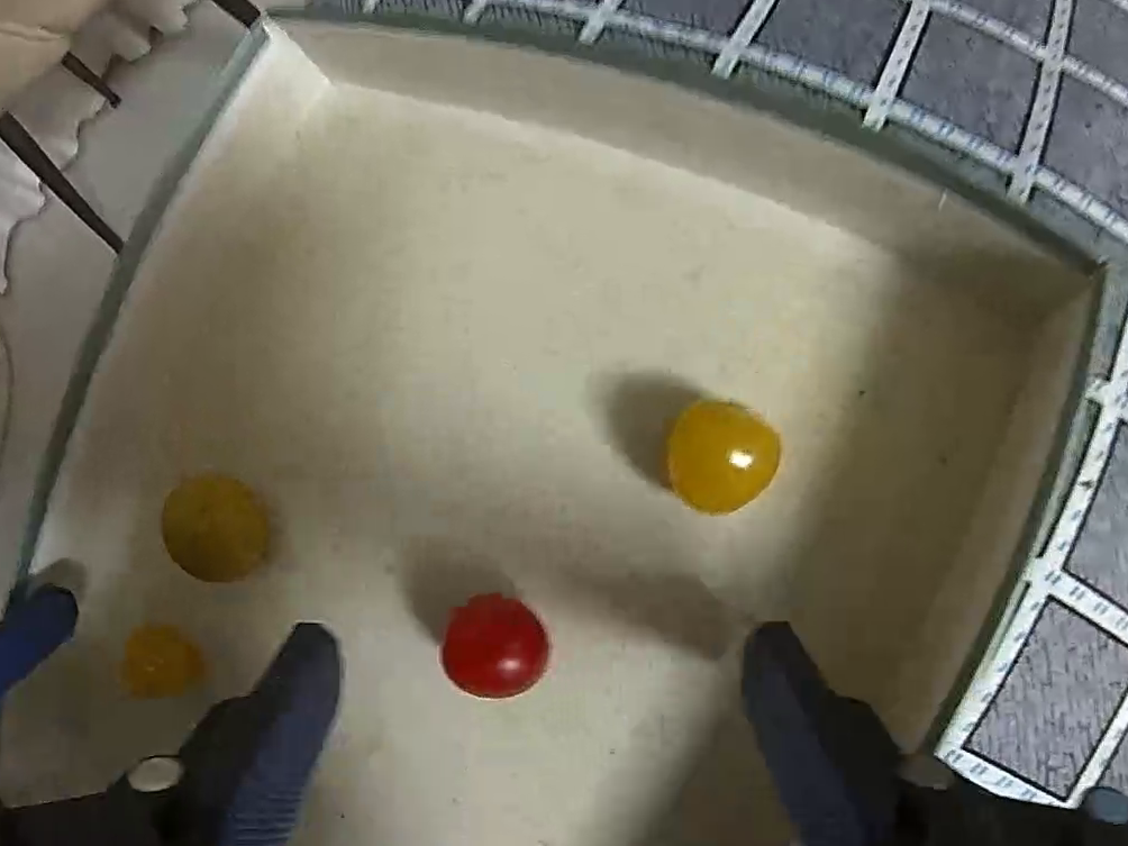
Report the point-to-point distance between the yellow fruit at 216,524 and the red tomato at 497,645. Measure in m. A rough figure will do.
Around 0.07 meters
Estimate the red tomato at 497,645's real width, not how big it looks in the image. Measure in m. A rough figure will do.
Around 0.02 meters
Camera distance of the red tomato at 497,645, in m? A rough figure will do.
Around 0.13 meters
